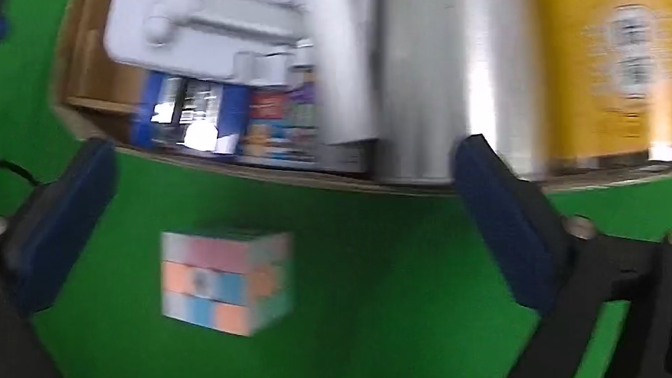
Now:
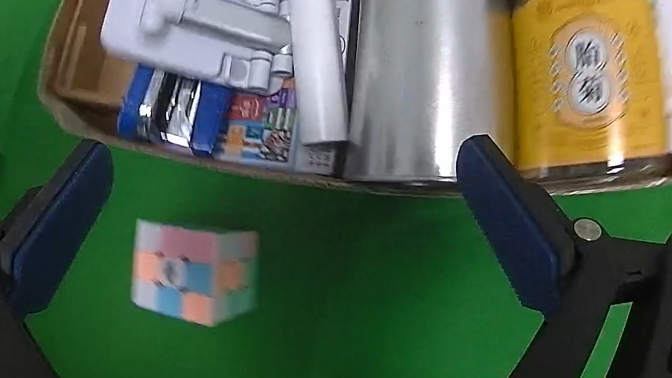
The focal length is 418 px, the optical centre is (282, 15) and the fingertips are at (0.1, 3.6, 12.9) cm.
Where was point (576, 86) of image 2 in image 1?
[618, 67]
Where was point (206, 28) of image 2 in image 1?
[217, 26]
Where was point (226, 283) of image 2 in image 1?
[259, 290]
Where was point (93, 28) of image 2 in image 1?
[99, 33]
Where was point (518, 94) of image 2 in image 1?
[557, 79]
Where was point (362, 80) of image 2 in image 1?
[389, 71]
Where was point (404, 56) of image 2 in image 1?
[432, 43]
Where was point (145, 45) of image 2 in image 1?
[153, 49]
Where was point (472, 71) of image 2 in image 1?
[506, 56]
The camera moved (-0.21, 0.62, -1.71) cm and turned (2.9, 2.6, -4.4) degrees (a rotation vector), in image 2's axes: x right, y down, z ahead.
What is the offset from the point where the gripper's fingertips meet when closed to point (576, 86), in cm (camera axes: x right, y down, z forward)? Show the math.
Match in image 1: (618, 67)
Lens distortion: too large to triangulate
Depth by eye ≈ 14.5 cm
Right of the camera ≈ 12.6 cm
Down from the camera ≈ 3.0 cm
From the fingertips = (right, down, depth) - fingertips = (12.6, 3.0, 14.5) - (0.1, 3.6, 12.9) = (12.5, -0.6, 1.6) cm
If I closed now, would that point be between the fingertips? no
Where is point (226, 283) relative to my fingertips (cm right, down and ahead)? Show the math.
Match in image 1: (259, 290)
Lens distortion: too large to triangulate
Depth by eye ≈ 19.4 cm
Right of the camera ≈ -3.1 cm
Down from the camera ≈ 14.7 cm
From the fingertips = (right, down, depth) - fingertips = (-3.1, 14.7, 19.4) - (0.1, 3.6, 12.9) = (-3.2, 11.1, 6.5) cm
If I closed now, would that point be between the fingertips? no
